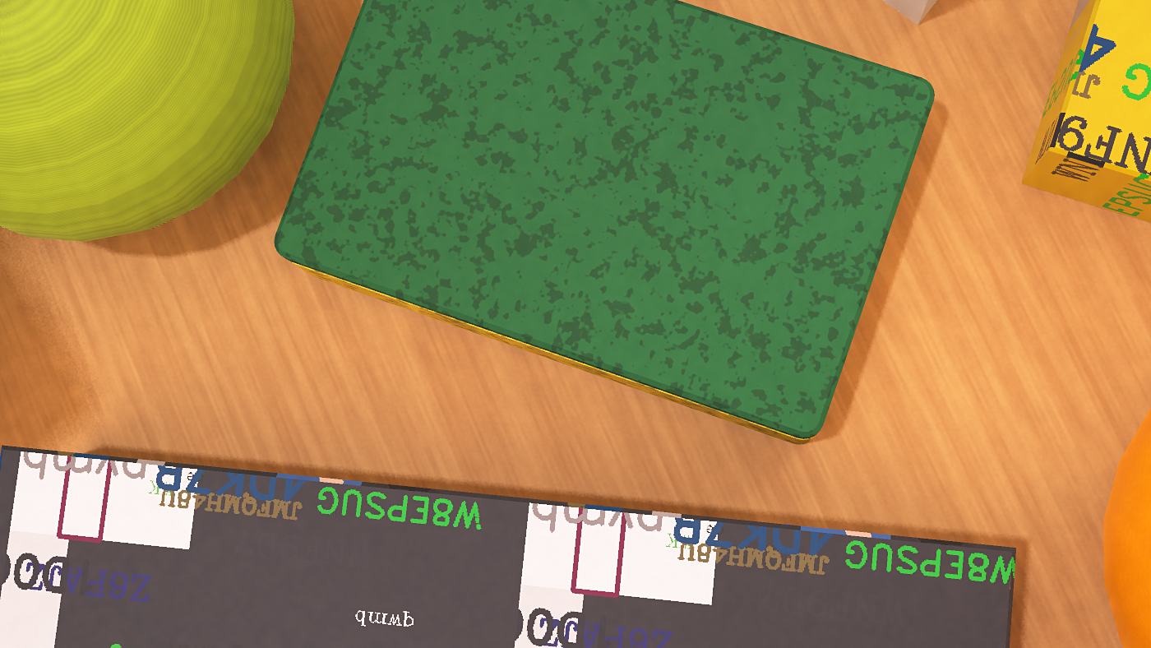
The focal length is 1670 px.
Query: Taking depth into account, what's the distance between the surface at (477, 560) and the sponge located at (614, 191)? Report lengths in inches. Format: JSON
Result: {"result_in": 3.0}
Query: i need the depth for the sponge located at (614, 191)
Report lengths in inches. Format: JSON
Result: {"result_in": 12.6}
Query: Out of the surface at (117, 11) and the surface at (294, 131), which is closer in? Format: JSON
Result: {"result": "surface at (117, 11)"}
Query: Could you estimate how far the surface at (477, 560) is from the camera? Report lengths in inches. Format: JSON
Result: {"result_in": 11.8}
